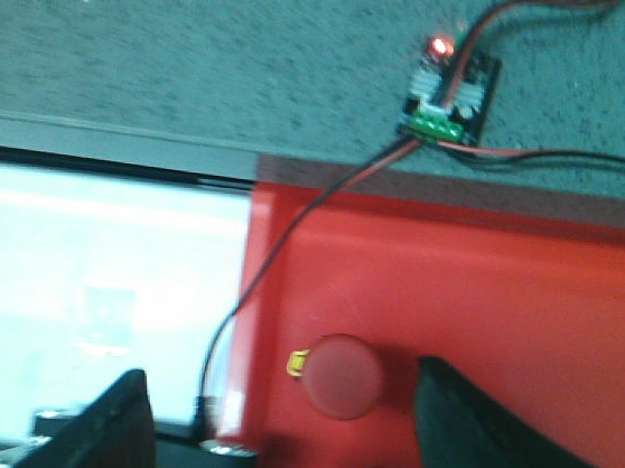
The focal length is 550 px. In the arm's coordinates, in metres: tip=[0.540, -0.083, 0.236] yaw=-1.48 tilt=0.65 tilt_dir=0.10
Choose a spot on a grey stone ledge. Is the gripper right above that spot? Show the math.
Grey stone ledge: at (147, 56)
Spot straight below the gripper: (294, 415)
Error right in the picture ≈ -0.065 m
Error up in the picture ≈ 0.162 m
Picture right, in the arm's axes = (cos(yaw), sin(yaw)) = (cos(-1.48), sin(-1.48)) = (0.091, -0.996)
Picture up, in the arm's axes = (-sin(yaw), cos(yaw)) = (0.996, 0.091)
Move = error right × picture right + error up × picture up = -0.065 × (0.091, -0.996) + 0.162 × (0.996, 0.091) = (0.155, 0.079) m
Goal = tip + move = (0.540, -0.083) + (0.155, 0.079) = (0.695, -0.004) m
Distance to move = √(0.155² + 0.079²) = 0.174 m
Lined up (within 0.02 m)? 0.174 ≥ 0.02, so no
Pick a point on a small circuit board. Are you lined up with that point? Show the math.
Small circuit board: at (449, 96)
Spot straight below the gripper: (294, 415)
Error right in the picture ≈ 0.069 m
Error up in the picture ≈ 0.127 m
Picture right, in the arm's axes = (cos(yaw), sin(yaw)) = (cos(-1.48), sin(-1.48)) = (0.091, -0.996)
Picture up, in the arm's axes = (-sin(yaw), cos(yaw)) = (0.996, 0.091)
Move = error right × picture right + error up × picture up = 0.069 × (0.091, -0.996) + 0.127 × (0.996, 0.091) = (0.133, -0.057) m
Goal = tip + move = (0.540, -0.083) + (0.133, -0.057) = (0.673, -0.140) m
Distance to move = √(0.133² + (-0.057)²) = 0.145 m
Lined up (within 0.02 m)? 0.145 ≥ 0.02, so no
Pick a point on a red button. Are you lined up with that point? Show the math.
Red button: at (343, 375)
Spot straight below the gripper: (294, 415)
Error right in the picture ≈ 0.022 m
Error up in the picture ≈ 0.016 m
Picture right, in the arm's axes = (cos(yaw), sin(yaw)) = (cos(-1.48), sin(-1.48)) = (0.091, -0.996)
Picture up, in the arm's axes = (-sin(yaw), cos(yaw)) = (0.996, 0.091)
Move = error right × picture right + error up × picture up = 0.022 × (0.091, -0.996) + 0.016 × (0.996, 0.091) = (0.018, -0.020) m
Goal = tip + move = (0.540, -0.083) + (0.018, -0.020) = (0.558, -0.103) m
Distance to move = √(0.018² + (-0.020)²) = 0.027 m
Lined up (within 0.02 m)? 0.027 ≥ 0.02, so no
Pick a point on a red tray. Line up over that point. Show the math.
Red tray: at (462, 303)
Spot straight below the gripper: (294, 415)
Error right in the picture ≈ 0.099 m
Error up in the picture ≈ 0.061 m
Picture right, in the arm's axes = (cos(yaw), sin(yaw)) = (cos(-1.48), sin(-1.48)) = (0.091, -0.996)
Picture up, in the arm's axes = (-sin(yaw), cos(yaw)) = (0.996, 0.091)
Move = error right × picture right + error up × picture up = 0.099 × (0.091, -0.996) + 0.061 × (0.996, 0.091) = (0.070, -0.093) m
Goal = tip + move = (0.540, -0.083) + (0.070, -0.093) = (0.610, -0.176) m
Distance to move = √(0.070² + (-0.093)²) = 0.116 m
Lined up before the move (within 0.02 m)? 0.116 ≥ 0.02, so no
